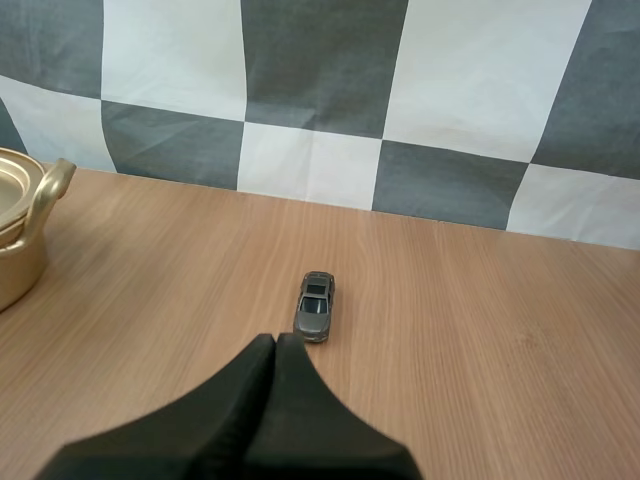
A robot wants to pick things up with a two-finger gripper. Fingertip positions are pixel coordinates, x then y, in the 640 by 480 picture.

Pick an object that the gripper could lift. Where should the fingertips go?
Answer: [[284, 305], [345, 314]]

